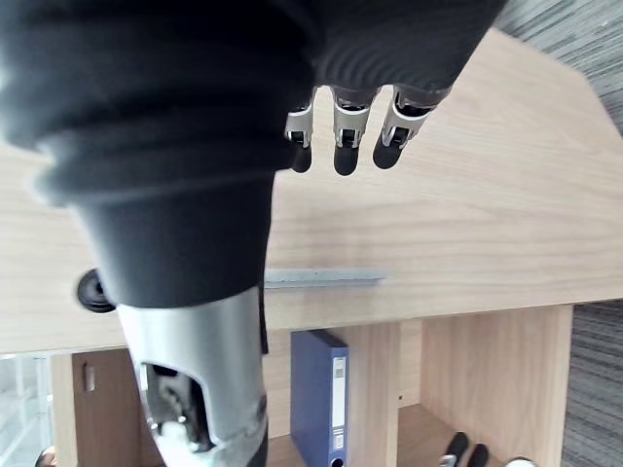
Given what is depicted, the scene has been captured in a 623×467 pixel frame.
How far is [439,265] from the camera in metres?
0.28

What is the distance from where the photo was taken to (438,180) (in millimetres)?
301

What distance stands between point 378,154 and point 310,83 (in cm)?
11.3

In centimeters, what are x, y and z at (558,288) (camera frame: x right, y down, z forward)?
(30.9, 5.1, 35.0)

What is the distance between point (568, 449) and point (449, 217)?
66.9 centimetres

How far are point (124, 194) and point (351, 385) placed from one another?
0.59 metres

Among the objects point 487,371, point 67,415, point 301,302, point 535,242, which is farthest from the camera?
point 487,371

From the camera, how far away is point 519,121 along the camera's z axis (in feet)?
1.25

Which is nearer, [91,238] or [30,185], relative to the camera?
[91,238]

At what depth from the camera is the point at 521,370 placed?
0.62m

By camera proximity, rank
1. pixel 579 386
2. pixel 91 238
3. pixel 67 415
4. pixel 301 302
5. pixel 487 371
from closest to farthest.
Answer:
pixel 91 238, pixel 301 302, pixel 67 415, pixel 579 386, pixel 487 371

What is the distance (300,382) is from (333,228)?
541mm

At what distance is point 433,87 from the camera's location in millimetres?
87

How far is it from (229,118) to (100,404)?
403 millimetres

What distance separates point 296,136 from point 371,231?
13.4 cm

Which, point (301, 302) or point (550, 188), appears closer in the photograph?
point (301, 302)

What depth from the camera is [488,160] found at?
339 mm

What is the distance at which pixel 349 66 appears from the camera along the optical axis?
0.07 m

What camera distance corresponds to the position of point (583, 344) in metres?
0.58

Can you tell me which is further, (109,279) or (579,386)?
(579,386)

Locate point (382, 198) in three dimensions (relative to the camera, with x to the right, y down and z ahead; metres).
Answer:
(0.072, -0.043, 0.265)

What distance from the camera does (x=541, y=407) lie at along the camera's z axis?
58.8cm

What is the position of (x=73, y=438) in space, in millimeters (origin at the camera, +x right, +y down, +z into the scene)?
(-212, 178, 267)
